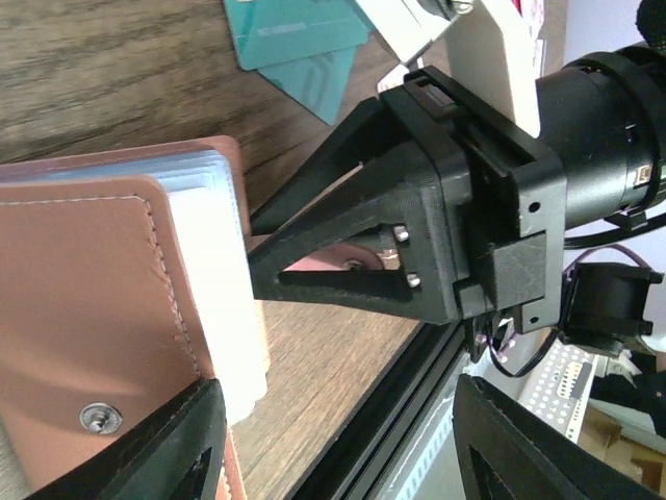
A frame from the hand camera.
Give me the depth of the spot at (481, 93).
It's 132 mm away.

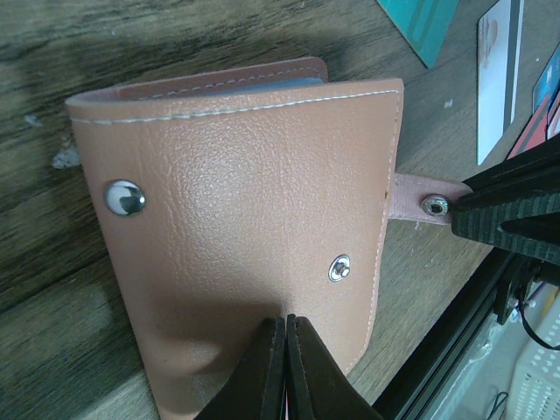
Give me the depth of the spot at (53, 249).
It's 67 mm away.

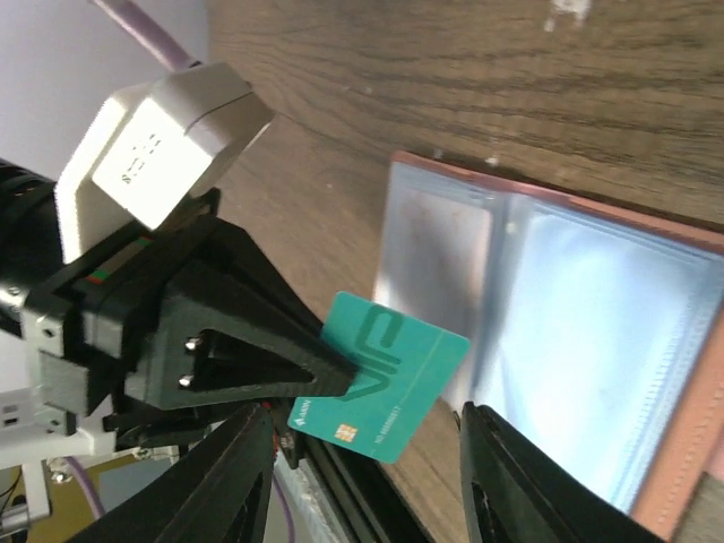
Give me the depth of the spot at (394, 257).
It's 215 mm away.

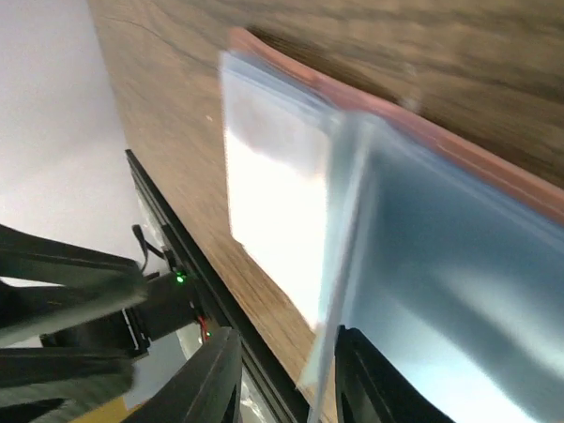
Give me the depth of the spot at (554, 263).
It's 64 mm away.

